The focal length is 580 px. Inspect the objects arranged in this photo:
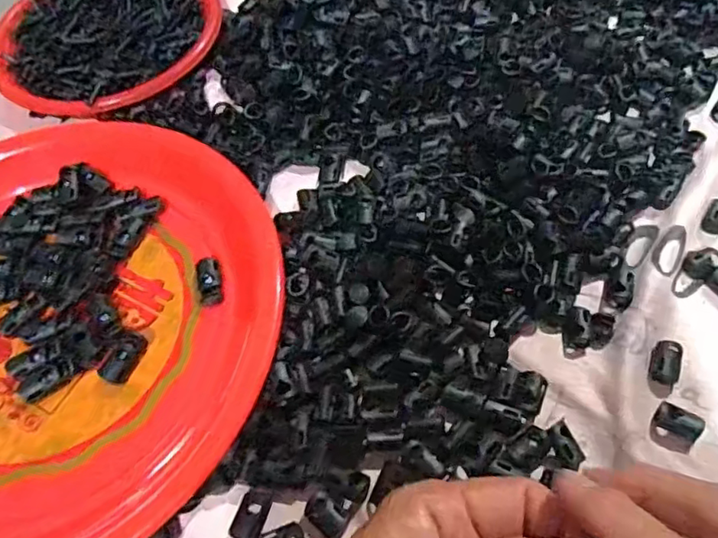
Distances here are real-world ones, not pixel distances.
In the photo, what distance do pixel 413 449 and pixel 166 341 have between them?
0.472 feet

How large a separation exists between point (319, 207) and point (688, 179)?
22.2 centimetres

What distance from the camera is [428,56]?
365mm

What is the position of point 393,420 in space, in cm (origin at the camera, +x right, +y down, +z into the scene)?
(1.7, 7.1, 28.2)

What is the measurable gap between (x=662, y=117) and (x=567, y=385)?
18.9cm

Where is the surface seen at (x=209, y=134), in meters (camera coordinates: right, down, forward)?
(-0.097, -0.089, 0.380)

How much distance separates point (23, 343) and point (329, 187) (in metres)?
0.18

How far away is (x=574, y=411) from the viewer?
28.2 centimetres

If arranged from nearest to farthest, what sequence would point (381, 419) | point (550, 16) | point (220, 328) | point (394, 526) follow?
point (394, 526) → point (381, 419) → point (220, 328) → point (550, 16)

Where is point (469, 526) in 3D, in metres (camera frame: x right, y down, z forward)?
(0.039, 0.090, 0.209)

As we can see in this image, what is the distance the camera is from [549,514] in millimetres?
208

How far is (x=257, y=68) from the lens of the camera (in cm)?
38.9

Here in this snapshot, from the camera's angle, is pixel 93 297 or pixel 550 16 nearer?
pixel 93 297

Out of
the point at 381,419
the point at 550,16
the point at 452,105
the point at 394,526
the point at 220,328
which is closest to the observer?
the point at 394,526

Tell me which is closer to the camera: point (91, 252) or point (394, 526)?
point (394, 526)

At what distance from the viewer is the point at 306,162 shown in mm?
358

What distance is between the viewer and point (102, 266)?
342mm

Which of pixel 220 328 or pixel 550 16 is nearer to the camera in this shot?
pixel 220 328

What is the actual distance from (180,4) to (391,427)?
336 millimetres

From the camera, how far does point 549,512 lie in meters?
0.21

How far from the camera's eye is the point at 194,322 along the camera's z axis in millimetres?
327

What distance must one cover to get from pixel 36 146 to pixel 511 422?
0.33 metres

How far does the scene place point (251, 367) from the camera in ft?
0.96
